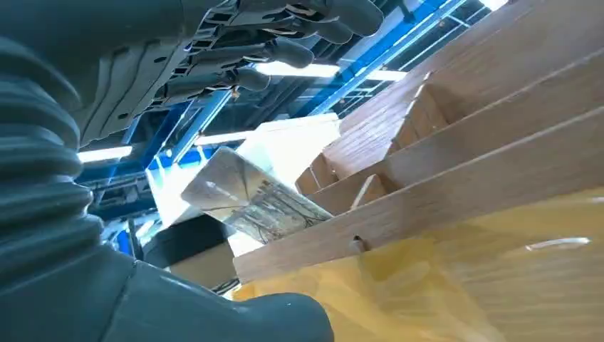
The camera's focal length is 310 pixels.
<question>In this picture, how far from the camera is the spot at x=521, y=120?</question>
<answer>Roughly 9 centimeters from the viewpoint.</answer>
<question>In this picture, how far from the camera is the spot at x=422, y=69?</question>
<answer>Roughly 21 centimeters from the viewpoint.</answer>
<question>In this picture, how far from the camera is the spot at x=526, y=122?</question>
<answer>Roughly 9 centimeters from the viewpoint.</answer>
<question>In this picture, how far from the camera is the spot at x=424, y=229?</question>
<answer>Roughly 9 centimeters from the viewpoint.</answer>
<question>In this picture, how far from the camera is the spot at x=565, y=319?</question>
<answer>Roughly 7 centimeters from the viewpoint.</answer>
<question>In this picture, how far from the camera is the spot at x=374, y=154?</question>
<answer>Roughly 23 centimeters from the viewpoint.</answer>
